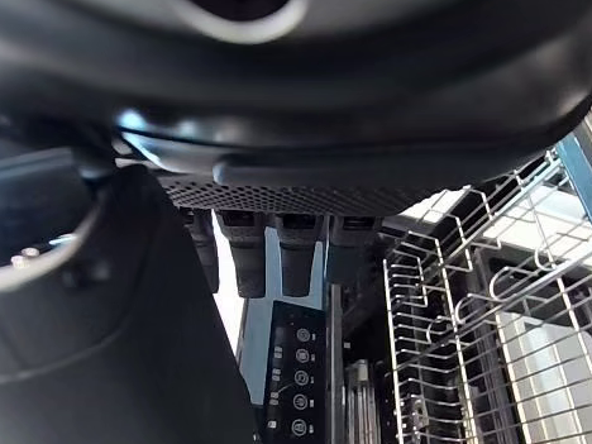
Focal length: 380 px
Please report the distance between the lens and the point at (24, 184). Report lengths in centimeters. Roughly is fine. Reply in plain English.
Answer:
That's 5 cm.
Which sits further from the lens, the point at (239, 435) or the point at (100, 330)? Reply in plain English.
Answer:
The point at (239, 435), it's more distant.
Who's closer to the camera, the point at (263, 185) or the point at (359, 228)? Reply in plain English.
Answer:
The point at (263, 185) is the nearer one.
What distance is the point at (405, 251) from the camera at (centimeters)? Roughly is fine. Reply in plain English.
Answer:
Depth: 57 cm.
